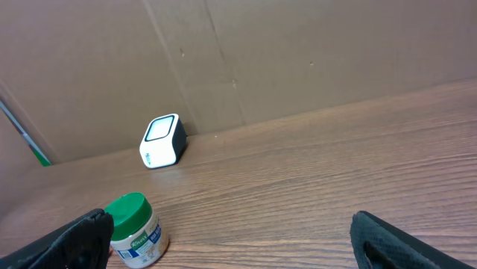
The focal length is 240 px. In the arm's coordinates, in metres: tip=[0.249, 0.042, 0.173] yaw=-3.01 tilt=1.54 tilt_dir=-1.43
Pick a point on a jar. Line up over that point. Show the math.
Jar: pixel (139, 239)
Where the gripper would land: below the image
Error right in the image: about -0.174 m
Error up in the image: about 0.145 m
Image right, in the arm's axes = (cos(yaw), sin(yaw)) = (cos(-3.01), sin(-3.01)) = (-0.991, -0.131)
Image up, in the arm's axes = (-sin(yaw), cos(yaw)) = (0.131, -0.991)
Move = error right * image right + error up * image up = -0.174 * (-0.991, -0.131) + 0.145 * (0.131, -0.991) = (0.191, -0.121) m
Goal = tip + move = (0.249, 0.042) + (0.191, -0.121) = (0.440, -0.079) m
Length of the move = sqrt(0.191^2 + (-0.121)^2) = 0.226 m
Lined up already (within 0.02 m)? 0.226 >= 0.02, so no
